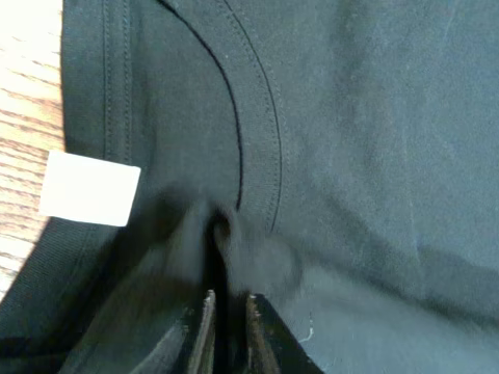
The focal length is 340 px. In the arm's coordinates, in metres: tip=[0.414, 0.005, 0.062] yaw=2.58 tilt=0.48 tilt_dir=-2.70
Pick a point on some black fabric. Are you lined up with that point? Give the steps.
Black fabric: at (337, 128)
Spot straight below the gripper: (197, 258)
Offset right in the picture ~ 0.071 m
Offset up in the picture ~ 0.059 m
Picture right, in the arm's axes = (cos(yaw), sin(yaw)) = (cos(2.58), sin(2.58)) = (-0.846, 0.533)
Picture up, in the arm's axes = (-sin(yaw), cos(yaw)) = (-0.533, -0.846)
Move = offset right * picture right + offset up * picture up = 0.071 * (-0.846, 0.533) + 0.059 * (-0.533, -0.846) = (-0.092, -0.012) m
Target = tip + move = (0.414, 0.005) + (-0.092, -0.012) = (0.322, -0.007) m
Length of the move = sqrt((-0.092)**2 + (-0.012)**2) = 0.093 m
Lined up (within 0.02 m)? 0.093 >= 0.02, so no
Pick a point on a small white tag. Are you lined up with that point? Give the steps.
Small white tag: at (89, 185)
Spot straight below the gripper: (197, 258)
Offset right in the picture ~ -0.044 m
Offset up in the picture ~ 0.031 m
Picture right, in the arm's axes = (cos(yaw), sin(yaw)) = (cos(2.58), sin(2.58)) = (-0.846, 0.533)
Picture up, in the arm's axes = (-sin(yaw), cos(yaw)) = (-0.533, -0.846)
Move = offset right * picture right + offset up * picture up = -0.044 * (-0.846, 0.533) + 0.031 * (-0.533, -0.846) = (0.021, -0.050) m
Target = tip + move = (0.414, 0.005) + (0.021, -0.050) = (0.435, -0.045) m
Length of the move = sqrt(0.021**2 + (-0.050)**2) = 0.054 m
Lined up (within 0.02 m)? 0.054 >= 0.02, so no
